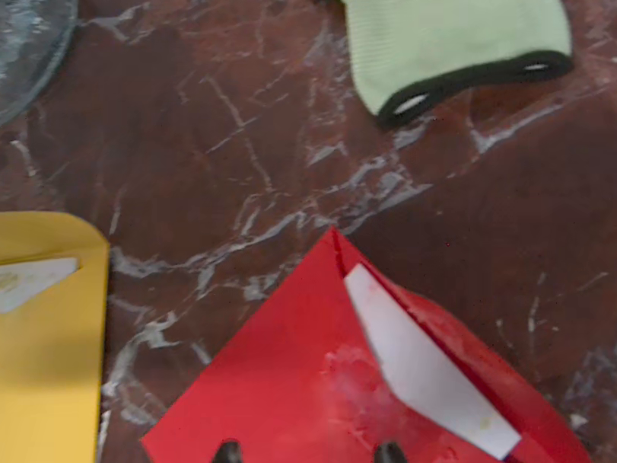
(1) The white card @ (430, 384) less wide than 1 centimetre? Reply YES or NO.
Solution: NO.
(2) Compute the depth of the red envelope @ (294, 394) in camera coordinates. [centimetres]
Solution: 18.5 centimetres.
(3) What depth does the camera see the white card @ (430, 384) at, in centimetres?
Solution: 17.2 centimetres.
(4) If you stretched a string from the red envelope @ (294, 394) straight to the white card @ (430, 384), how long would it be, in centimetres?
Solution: 4.9 centimetres.
